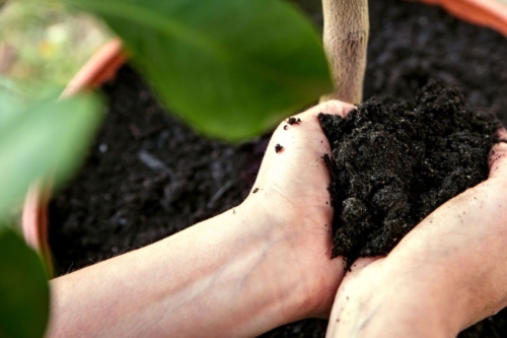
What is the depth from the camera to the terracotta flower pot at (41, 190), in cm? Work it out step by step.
Opposite edges: (120, 39), (43, 264)
True span parallel to the image plane ≈ 12.9 cm
Span in pixels = sqrt((120 - 43)^2 + (264 - 39)^2) = 238 px
Focal length ≈ 1110 px
Depth = focal length * true span / span in pixels = 1110 * 12.9 / 238 = 60.2 cm
